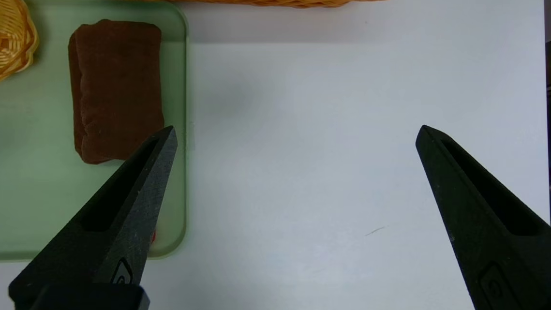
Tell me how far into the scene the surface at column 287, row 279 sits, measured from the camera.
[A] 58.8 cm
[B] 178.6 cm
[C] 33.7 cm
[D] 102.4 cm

[C]

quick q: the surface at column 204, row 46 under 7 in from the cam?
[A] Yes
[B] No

[B]

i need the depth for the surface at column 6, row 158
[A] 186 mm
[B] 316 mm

[B]

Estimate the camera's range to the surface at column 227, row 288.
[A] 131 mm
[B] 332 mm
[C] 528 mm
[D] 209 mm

[B]

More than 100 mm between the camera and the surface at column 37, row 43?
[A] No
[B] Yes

[B]

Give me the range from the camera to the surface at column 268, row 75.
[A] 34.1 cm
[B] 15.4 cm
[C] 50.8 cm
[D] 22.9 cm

[A]

